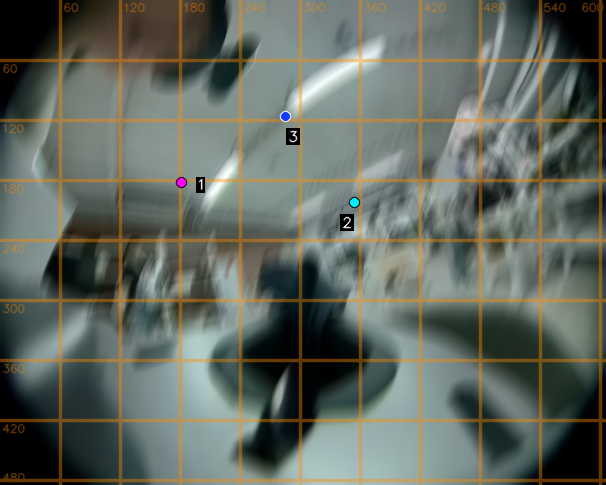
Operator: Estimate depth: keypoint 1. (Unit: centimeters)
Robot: around 203 cm
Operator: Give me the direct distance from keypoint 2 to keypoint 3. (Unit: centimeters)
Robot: around 393 cm
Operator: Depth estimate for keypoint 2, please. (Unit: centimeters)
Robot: around 494 cm
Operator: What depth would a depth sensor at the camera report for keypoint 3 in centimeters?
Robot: around 157 cm
